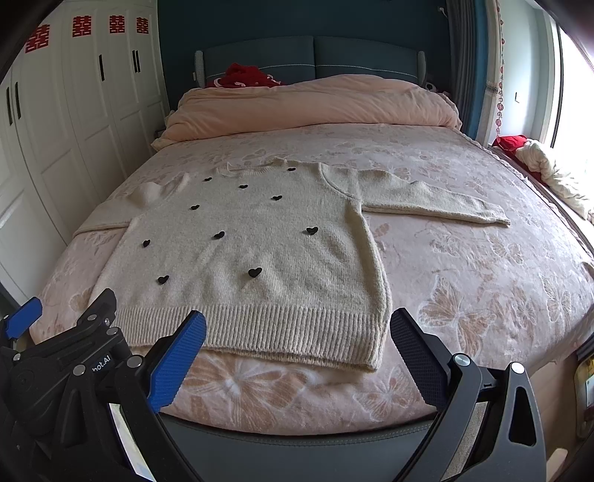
Please give distance of the pink butterfly-pattern cover at column 464, row 297 from the point at column 274, row 177. I need it in meters. approx. 0.48m
